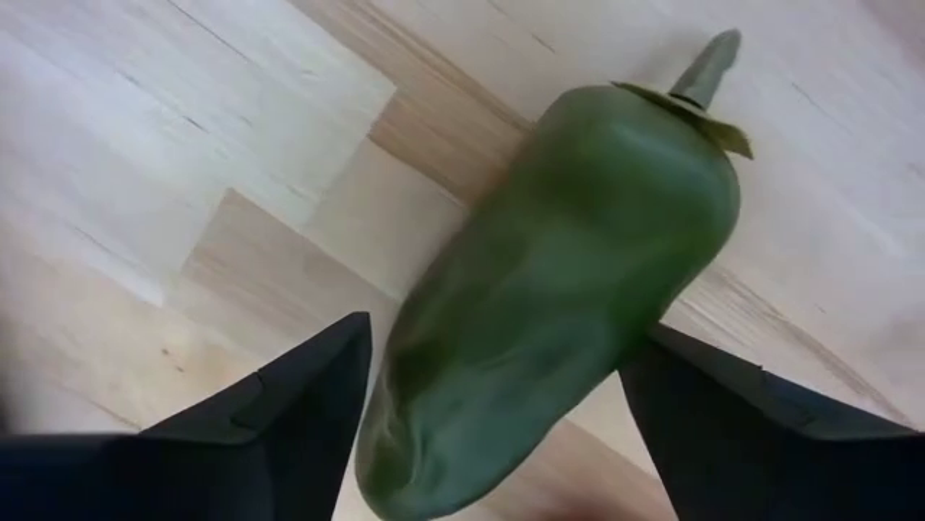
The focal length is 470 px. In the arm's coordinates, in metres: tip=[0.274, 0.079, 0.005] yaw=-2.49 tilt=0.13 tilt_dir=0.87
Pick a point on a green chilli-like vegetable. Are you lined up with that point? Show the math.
Green chilli-like vegetable: at (558, 275)
Going straight down, the gripper lands at: (507, 337)
Offset right in the image ≈ 0.009 m
Offset up in the image ≈ 0.025 m
Image right, in the arm's axes = (cos(yaw), sin(yaw)) = (cos(-2.49), sin(-2.49)) = (-0.795, -0.606)
Image up, in the arm's axes = (-sin(yaw), cos(yaw)) = (0.606, -0.795)
Move = offset right * image right + offset up * image up = 0.009 * (-0.795, -0.606) + 0.025 * (0.606, -0.795) = (0.008, -0.025) m
New position = tip + move = (0.274, 0.079) + (0.008, -0.025) = (0.282, 0.054) m
Distance to move = sqrt(0.008^2 + (-0.025)^2) = 0.026 m
Lined up (within 0.02 m)? 0.026 >= 0.02, so no
